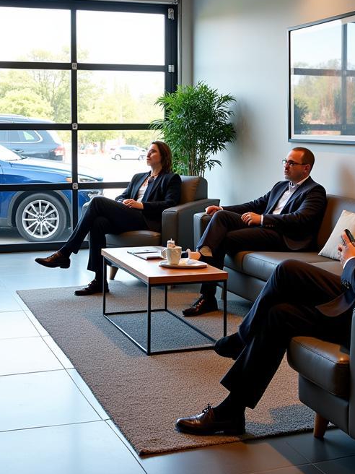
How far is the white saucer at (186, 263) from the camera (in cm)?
450.4
